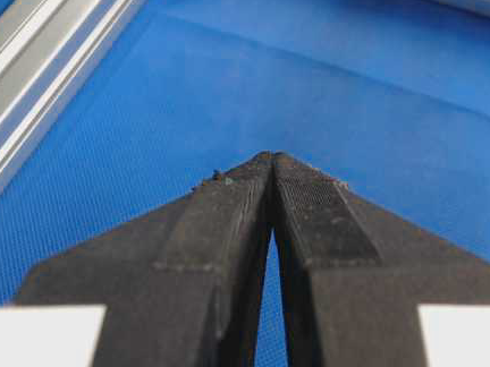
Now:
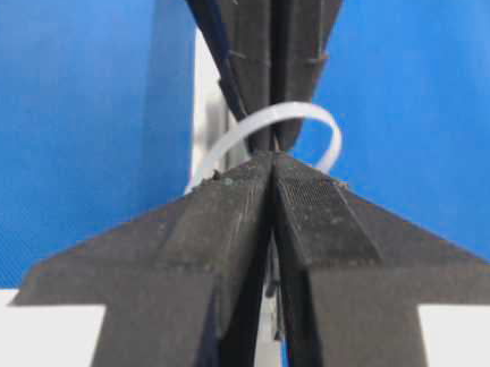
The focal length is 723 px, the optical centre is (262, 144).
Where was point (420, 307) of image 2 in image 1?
on the gripper
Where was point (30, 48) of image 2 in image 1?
hidden
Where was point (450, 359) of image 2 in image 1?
on the gripper
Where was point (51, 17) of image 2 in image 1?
hidden
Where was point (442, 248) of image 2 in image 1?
on the gripper
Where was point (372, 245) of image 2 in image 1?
on the gripper
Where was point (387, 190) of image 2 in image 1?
out of view
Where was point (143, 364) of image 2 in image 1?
on the gripper
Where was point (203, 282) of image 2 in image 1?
on the gripper
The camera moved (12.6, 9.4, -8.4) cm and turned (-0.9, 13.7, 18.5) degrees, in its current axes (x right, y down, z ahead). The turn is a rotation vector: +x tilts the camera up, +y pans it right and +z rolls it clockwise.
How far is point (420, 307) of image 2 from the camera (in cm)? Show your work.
Match in image 1: it moves with the camera, so can't triangulate
Depth by eye: about 6.9 cm
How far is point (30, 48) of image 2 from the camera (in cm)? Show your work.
Match in image 1: hidden, so can't triangulate
Depth by eye: about 31.9 cm
